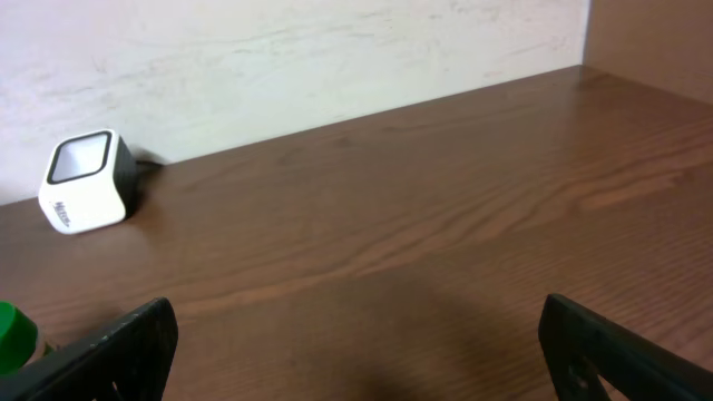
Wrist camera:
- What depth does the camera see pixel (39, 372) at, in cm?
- 6.2 centimetres
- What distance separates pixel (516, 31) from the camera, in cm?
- 56.1 centimetres
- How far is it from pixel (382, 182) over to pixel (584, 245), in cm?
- 21.1 centimetres
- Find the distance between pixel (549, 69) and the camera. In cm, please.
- 60.6 centimetres
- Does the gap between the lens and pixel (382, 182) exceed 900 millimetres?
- no
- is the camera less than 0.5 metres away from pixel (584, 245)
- yes
